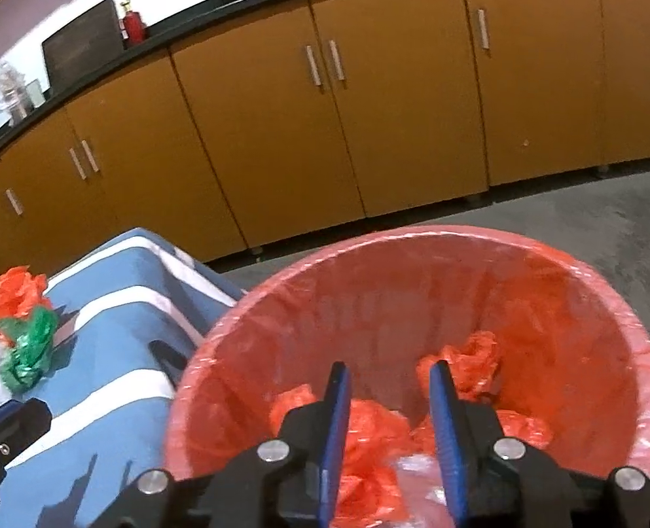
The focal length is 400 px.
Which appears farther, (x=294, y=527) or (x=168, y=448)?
(x=168, y=448)

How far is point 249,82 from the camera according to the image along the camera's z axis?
95.1 cm

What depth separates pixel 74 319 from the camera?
1.182 feet

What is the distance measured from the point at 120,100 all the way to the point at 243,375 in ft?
3.33

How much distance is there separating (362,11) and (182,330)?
0.85 meters

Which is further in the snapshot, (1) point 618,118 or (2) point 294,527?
(1) point 618,118

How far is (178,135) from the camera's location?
1031mm

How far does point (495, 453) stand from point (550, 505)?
0.059 ft

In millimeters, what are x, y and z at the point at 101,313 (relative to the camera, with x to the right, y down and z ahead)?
(-221, 45, 348)

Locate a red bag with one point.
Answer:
(19, 291)

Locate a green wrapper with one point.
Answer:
(29, 350)

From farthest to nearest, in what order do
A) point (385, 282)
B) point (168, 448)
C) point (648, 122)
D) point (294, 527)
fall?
1. point (648, 122)
2. point (385, 282)
3. point (168, 448)
4. point (294, 527)

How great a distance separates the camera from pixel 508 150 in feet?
3.42

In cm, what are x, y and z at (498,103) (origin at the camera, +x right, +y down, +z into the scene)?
(45.6, -44.4, 96.0)

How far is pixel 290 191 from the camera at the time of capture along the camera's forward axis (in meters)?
1.14

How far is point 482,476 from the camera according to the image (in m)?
0.07

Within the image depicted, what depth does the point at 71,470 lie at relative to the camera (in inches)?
8.27

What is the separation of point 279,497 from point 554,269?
0.759ft

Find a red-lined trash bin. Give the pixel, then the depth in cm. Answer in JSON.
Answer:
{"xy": [523, 281], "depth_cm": 26.1}

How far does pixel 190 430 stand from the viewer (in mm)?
213
